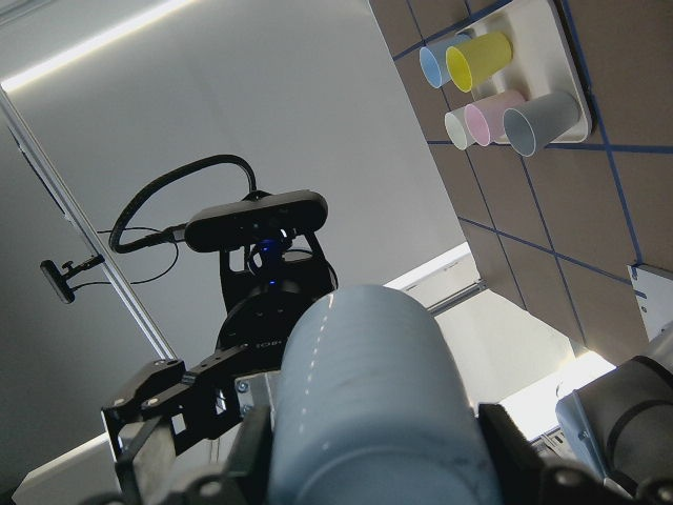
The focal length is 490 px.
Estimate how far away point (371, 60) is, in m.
2.121
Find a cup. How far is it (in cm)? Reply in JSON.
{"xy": [536, 121], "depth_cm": 68.0}
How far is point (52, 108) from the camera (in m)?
2.004
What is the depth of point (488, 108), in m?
0.805
